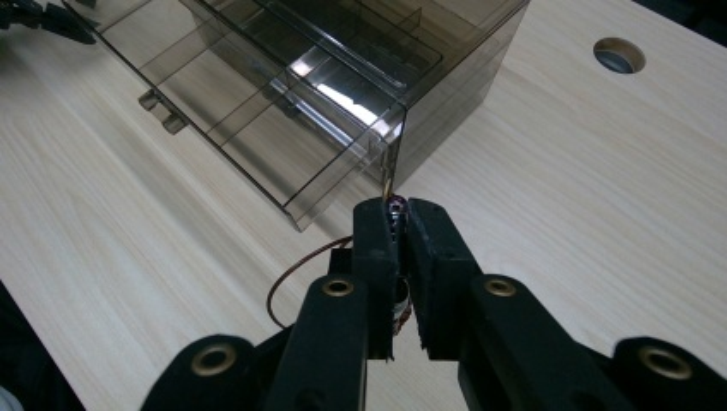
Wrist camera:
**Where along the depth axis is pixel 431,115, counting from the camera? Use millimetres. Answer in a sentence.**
Pixel 431,115 sits about 242 millimetres away.

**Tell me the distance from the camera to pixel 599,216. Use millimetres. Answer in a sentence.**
It's about 293 millimetres away.

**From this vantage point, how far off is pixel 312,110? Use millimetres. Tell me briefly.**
Roughly 315 millimetres from the viewpoint.

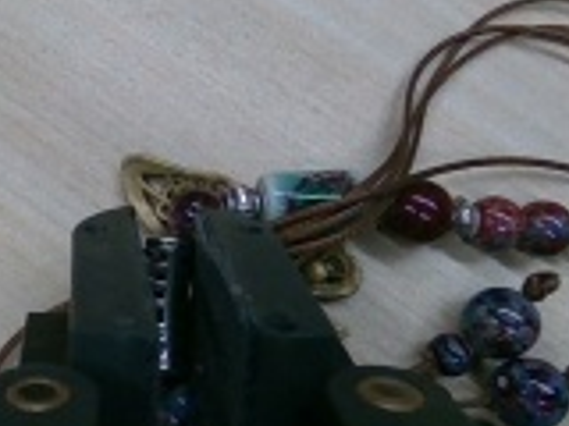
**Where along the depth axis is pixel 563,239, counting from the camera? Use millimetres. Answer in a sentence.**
Pixel 563,239 sits about 124 millimetres away.

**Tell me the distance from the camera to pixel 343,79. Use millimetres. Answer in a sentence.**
It's about 129 millimetres away.

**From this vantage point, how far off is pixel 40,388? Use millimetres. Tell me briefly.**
Roughly 69 millimetres from the viewpoint.

